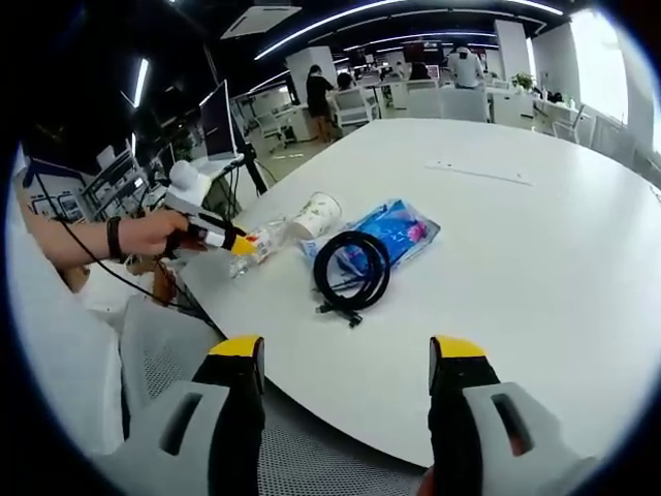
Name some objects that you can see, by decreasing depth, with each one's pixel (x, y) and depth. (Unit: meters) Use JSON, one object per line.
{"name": "white office chair", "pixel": [270, 126], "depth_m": 4.267}
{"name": "white office chair", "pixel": [352, 106], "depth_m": 2.529}
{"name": "white office chair", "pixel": [425, 102], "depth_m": 0.965}
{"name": "white office chair", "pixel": [465, 104], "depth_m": 0.853}
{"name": "black monitor", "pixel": [217, 126], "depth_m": 0.562}
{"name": "paper cup", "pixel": [321, 212], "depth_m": 0.391}
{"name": "clear plastic wrapper", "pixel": [270, 237], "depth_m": 0.384}
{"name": "blue plastic package", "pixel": [404, 231], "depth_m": 0.335}
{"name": "black coiled cable", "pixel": [377, 276], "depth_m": 0.279}

